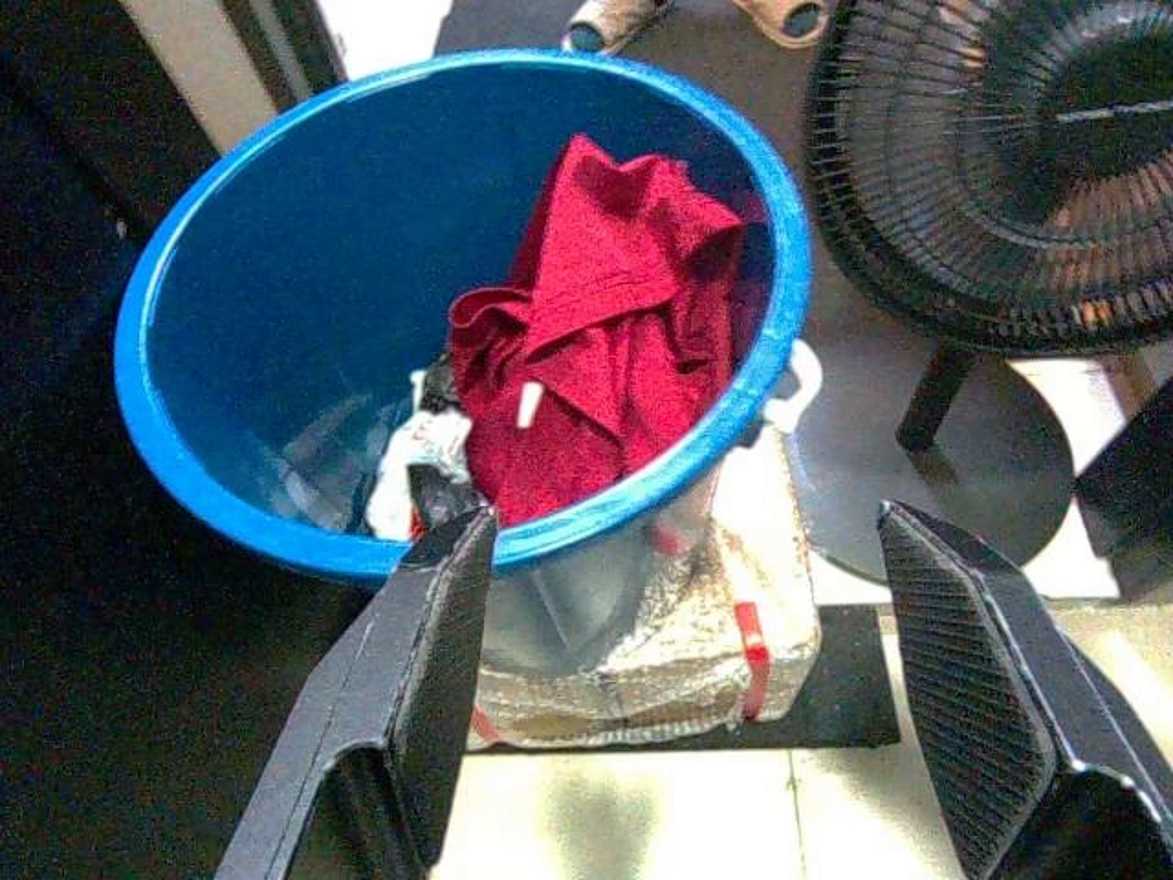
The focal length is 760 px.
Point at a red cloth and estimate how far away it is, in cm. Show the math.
Position in the image: (609, 316)
Edges: (483, 492), (699, 193)
Apparent span = sqrt((699 - 483)**2 + (492 - 193)**2) = 369 px
Actual span ~ 19.7 cm
Depth = focal length * actual span / apparent span = 760 * 19.7 / 369 = 40.6 cm
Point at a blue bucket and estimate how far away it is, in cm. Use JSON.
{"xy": [295, 285], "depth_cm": 44.7}
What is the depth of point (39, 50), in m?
0.34
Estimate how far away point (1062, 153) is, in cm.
43.9
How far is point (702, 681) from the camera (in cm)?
55.7
